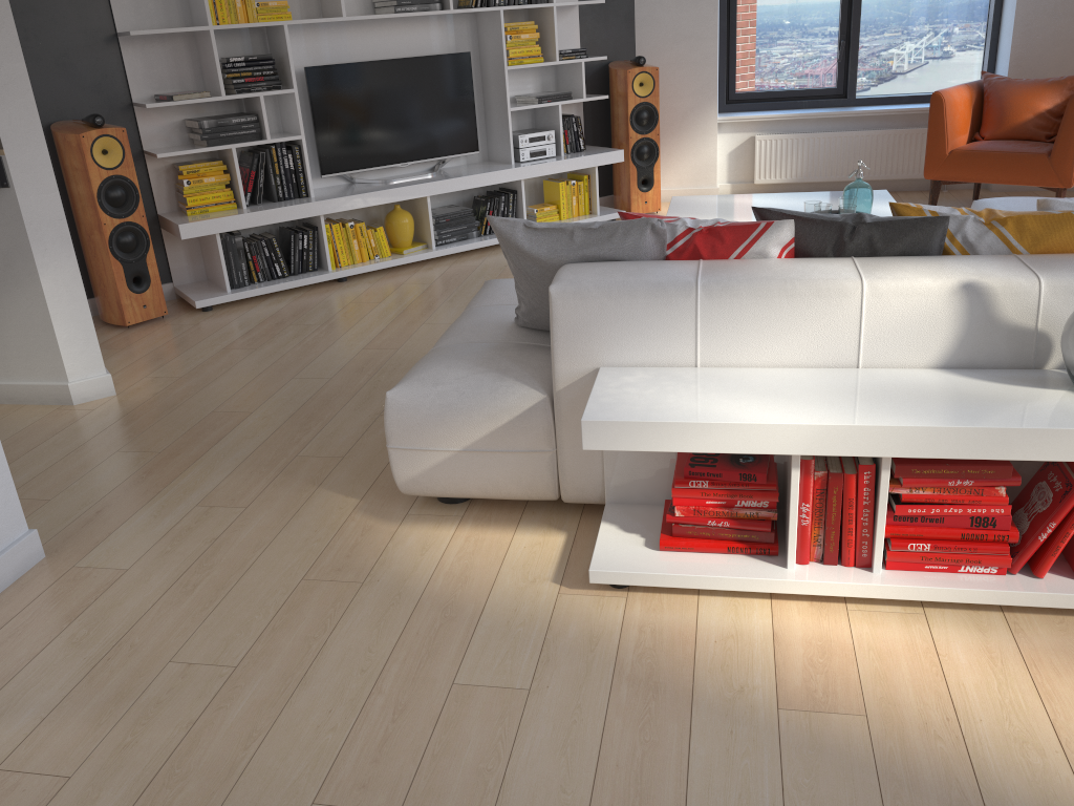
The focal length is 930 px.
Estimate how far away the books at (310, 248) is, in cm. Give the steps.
Endpoints: (308, 222), (315, 270)
Physical size ≈ 28.8 cm
Apparent size = √((315 - 308)² + (270 - 222)²) = 49 px
Depth = focal length × physical size / apparent size = 930 × 28.8 / 49 = 546.6 cm
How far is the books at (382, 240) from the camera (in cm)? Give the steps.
Endpoints: (375, 224), (386, 258)
Physical size ≈ 22.1 cm
Apparent size = √((386 - 375)² + (258 - 224)²) = 36 px
Depth = focal length × physical size / apparent size = 930 × 22.1 / 36 = 570.9 cm
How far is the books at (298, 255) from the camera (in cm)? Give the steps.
Endpoints: (295, 228), (296, 274)
Physical size ≈ 26.9 cm
Apparent size = √((296 - 295)² + (274 - 228)²) = 46 px
Depth = focal length × physical size / apparent size = 930 × 26.9 / 46 = 543.8 cm
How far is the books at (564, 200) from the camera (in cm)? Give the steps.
Endpoints: (565, 180), (566, 219)
Physical size ≈ 27.5 cm
Apparent size = √((566 - 565)² + (219 - 180)²) = 39 px
Depth = focal length × physical size / apparent size = 930 × 27.5 / 39 = 655.8 cm
